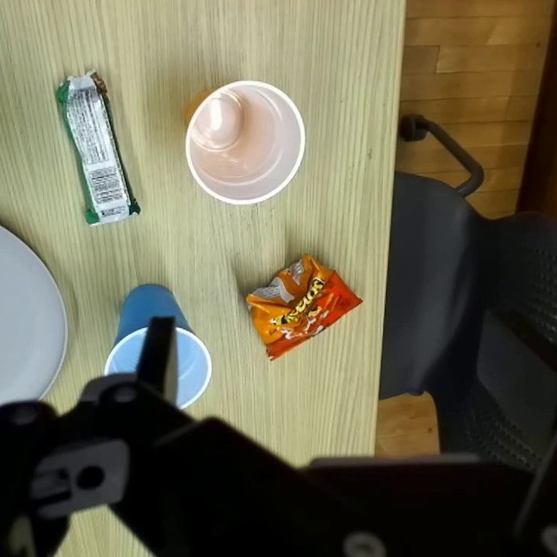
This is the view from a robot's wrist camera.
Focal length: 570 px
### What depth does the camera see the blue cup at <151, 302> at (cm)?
I'd say 56.5 cm.

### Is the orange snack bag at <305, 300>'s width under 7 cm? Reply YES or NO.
NO.

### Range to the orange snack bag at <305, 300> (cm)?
Close to 59.2 cm.

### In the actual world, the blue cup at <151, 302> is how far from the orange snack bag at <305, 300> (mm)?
Best guess: 160 mm.

